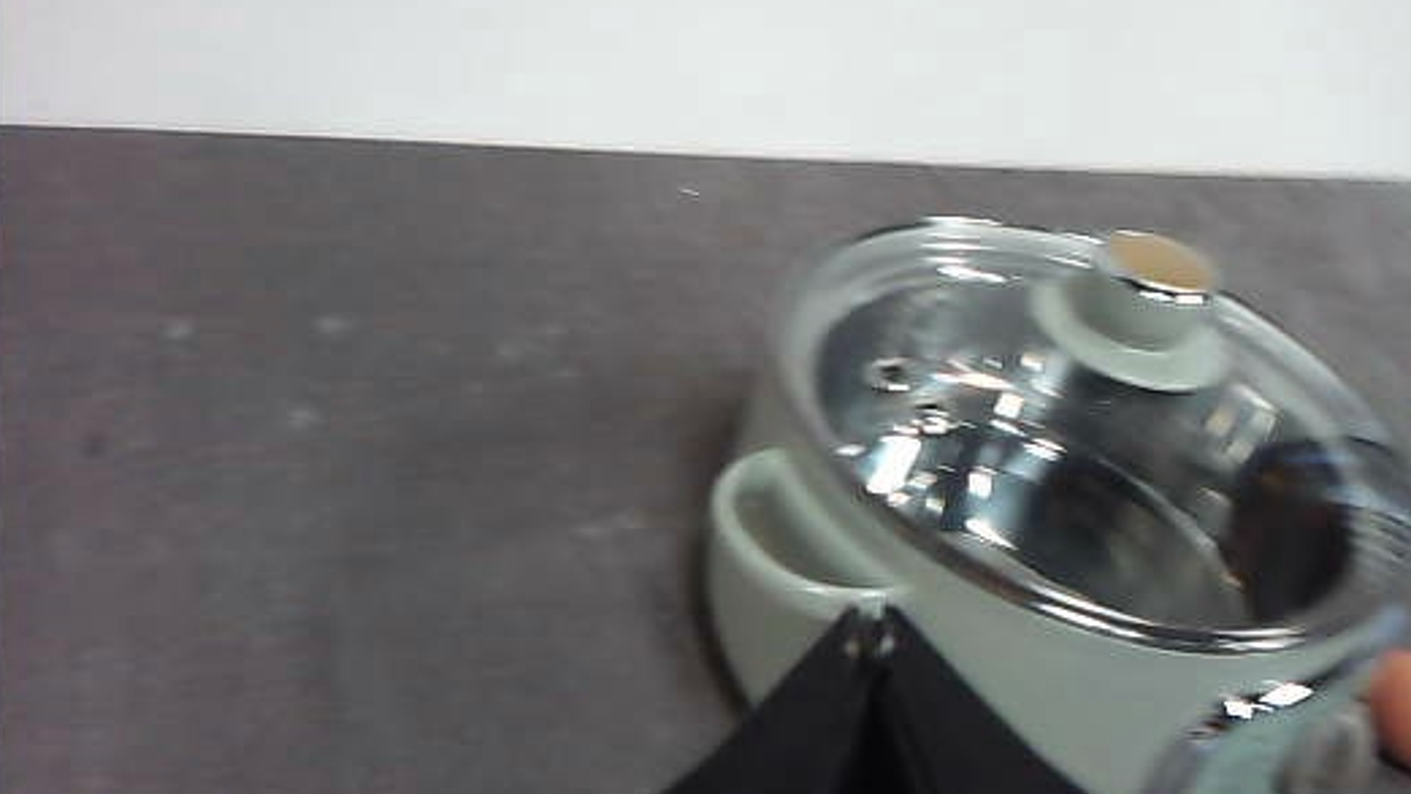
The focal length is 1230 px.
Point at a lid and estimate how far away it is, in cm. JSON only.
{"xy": [992, 432], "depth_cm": 53.8}
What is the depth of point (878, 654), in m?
0.116
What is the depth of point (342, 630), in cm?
44.6
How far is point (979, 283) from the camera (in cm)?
51.1
